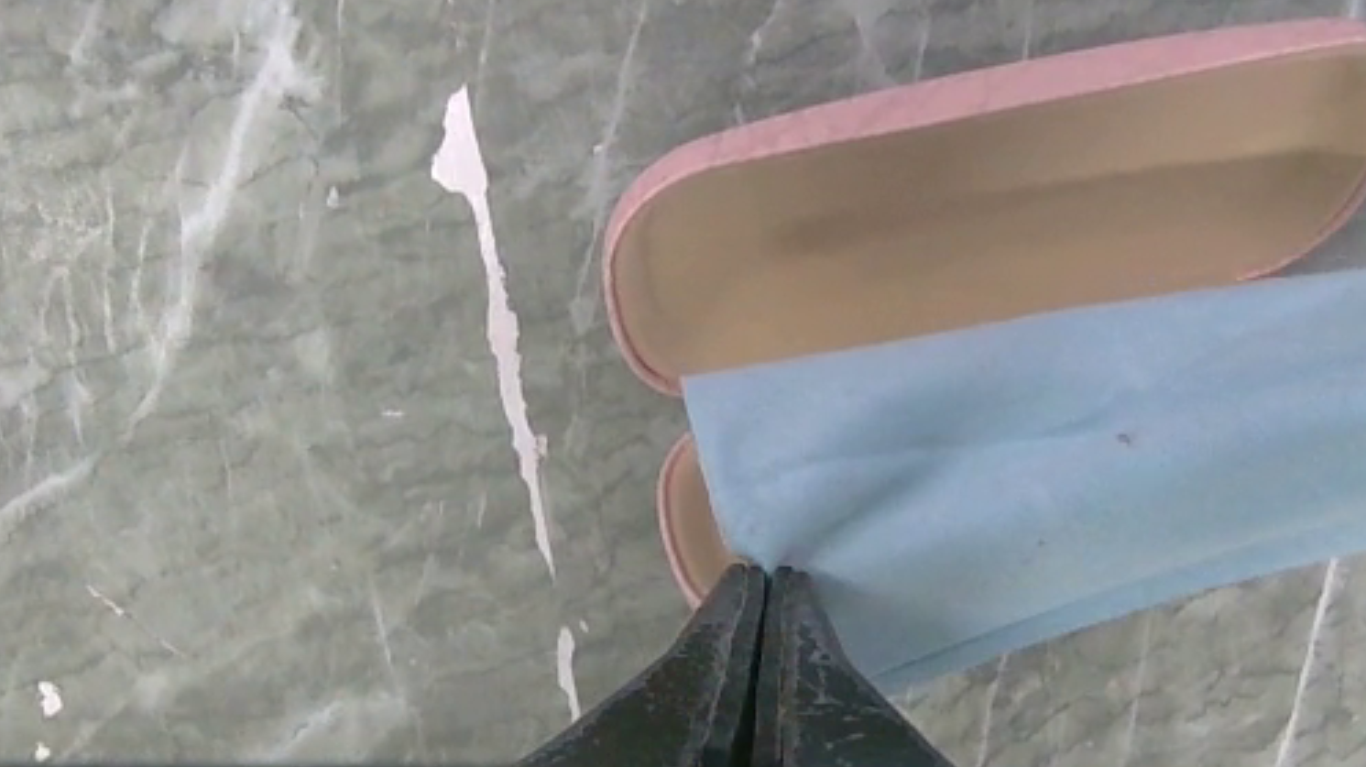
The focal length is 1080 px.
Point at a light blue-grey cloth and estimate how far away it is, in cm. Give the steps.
Position in the image: (988, 490)
Opposite edges: (1122, 303), (1174, 598)
Apparent span = sqrt((1174 - 1122)^2 + (598 - 303)^2) = 300 px
Physical span ≈ 4.5 cm
Distance from the camera = focal length * physical span / apparent span = 1080 * 4.5 / 300 = 16.2 cm
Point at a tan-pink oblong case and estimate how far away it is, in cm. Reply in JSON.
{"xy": [1163, 166], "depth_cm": 21.1}
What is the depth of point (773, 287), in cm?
21.5
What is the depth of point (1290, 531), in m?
0.16
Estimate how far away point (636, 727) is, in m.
0.09
